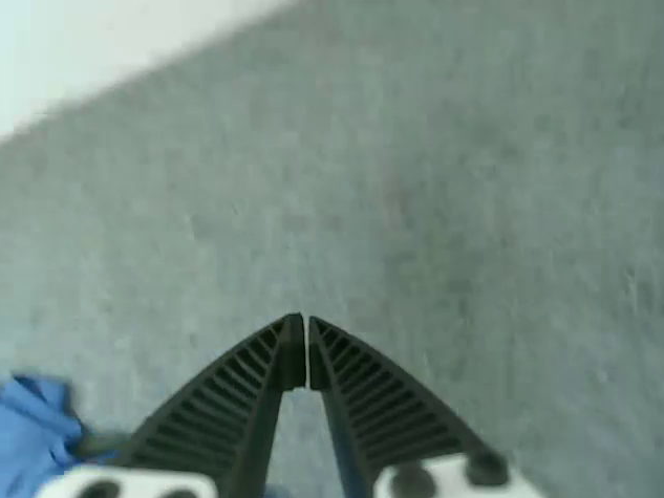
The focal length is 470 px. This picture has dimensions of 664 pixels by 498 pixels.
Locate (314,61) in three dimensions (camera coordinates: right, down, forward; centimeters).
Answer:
(-1.6, -16.6, 42.1)

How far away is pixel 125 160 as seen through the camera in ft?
1.34

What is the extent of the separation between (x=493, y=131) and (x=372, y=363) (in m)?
0.31

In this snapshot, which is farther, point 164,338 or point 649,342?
point 164,338

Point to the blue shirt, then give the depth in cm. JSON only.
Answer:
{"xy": [34, 442], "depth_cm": 33.1}

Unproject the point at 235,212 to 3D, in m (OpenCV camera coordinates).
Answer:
(-0.076, -0.029, 0.374)

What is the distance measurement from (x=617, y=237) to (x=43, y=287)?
426 mm

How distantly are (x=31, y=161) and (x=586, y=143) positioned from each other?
0.46 m

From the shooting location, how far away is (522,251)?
331 millimetres

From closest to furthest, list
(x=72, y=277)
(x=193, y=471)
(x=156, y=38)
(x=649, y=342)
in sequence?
(x=193, y=471) < (x=649, y=342) < (x=72, y=277) < (x=156, y=38)

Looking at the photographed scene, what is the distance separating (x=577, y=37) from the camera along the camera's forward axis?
1.275 ft

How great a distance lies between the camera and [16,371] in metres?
0.35

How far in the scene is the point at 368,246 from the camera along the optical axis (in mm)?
348

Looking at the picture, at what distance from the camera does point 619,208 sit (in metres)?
0.33

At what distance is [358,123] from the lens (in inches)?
15.32

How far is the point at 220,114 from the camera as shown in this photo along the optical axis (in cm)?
41.4

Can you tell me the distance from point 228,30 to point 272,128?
0.12 metres

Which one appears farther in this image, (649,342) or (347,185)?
(347,185)
